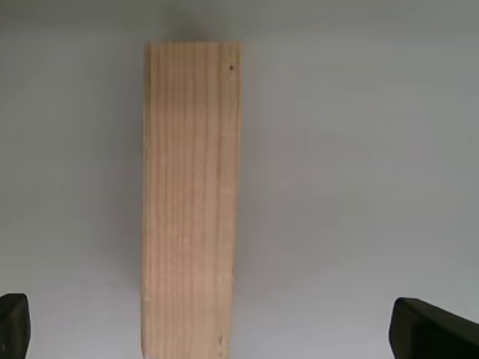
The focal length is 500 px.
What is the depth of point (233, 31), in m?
0.238
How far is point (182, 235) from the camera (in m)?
0.194
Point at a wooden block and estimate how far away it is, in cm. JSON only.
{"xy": [191, 88], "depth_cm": 18.4}
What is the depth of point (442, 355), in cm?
8.8
